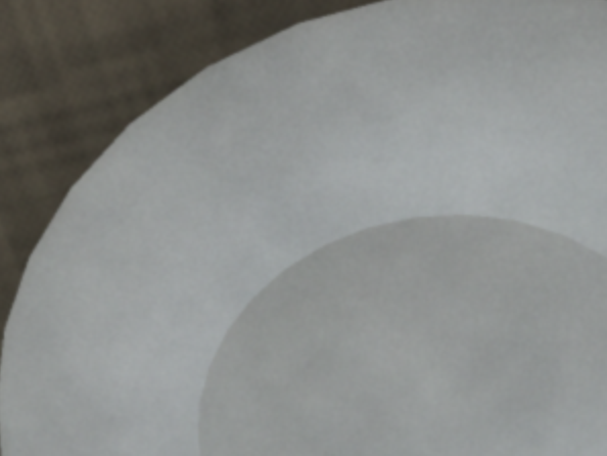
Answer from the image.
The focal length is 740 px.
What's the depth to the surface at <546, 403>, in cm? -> Depth: 21.6 cm.
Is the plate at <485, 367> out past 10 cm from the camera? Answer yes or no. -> yes
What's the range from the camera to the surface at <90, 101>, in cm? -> 20.0 cm.
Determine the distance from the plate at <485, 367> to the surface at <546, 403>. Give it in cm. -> The distance is about 2.3 cm.
